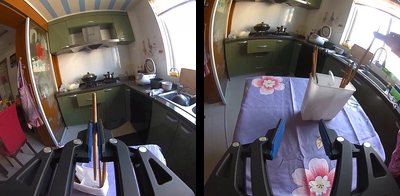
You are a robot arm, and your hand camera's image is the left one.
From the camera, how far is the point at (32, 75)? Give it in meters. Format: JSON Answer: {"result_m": 0.95}
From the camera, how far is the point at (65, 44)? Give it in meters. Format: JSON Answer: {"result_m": 1.56}
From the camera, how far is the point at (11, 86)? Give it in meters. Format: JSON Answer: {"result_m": 1.99}
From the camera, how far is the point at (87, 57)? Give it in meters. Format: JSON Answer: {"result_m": 2.03}
